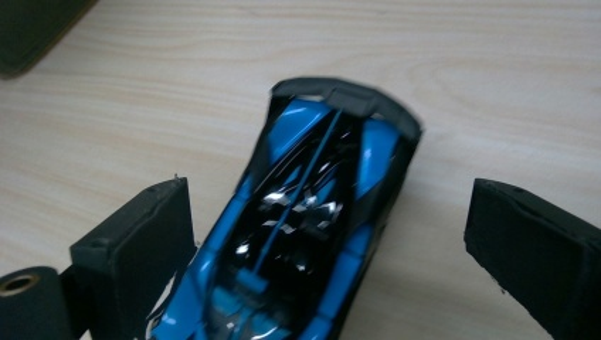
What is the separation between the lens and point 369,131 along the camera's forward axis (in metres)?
0.107

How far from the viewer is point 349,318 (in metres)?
0.128

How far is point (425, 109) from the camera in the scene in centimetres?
15.6

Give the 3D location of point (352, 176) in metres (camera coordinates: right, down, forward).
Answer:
(0.017, 0.002, 0.103)

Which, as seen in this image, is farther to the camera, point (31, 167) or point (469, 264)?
point (31, 167)

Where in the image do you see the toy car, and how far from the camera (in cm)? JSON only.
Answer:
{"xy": [312, 234], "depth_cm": 9.8}

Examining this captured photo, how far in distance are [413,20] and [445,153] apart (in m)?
0.087

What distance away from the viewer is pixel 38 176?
198 millimetres

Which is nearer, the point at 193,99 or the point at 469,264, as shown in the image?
the point at 469,264

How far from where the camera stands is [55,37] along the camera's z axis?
25.3 cm

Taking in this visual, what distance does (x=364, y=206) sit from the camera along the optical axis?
0.101 metres

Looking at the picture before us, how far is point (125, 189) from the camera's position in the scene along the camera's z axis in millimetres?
179

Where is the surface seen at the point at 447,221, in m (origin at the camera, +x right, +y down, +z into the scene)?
(0.064, 0.023, 0.134)

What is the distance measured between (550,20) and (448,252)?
0.444 feet

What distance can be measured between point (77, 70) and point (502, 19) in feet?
0.939

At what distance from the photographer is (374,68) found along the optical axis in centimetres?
17.2

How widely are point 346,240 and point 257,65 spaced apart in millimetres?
135

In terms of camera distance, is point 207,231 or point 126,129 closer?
point 207,231
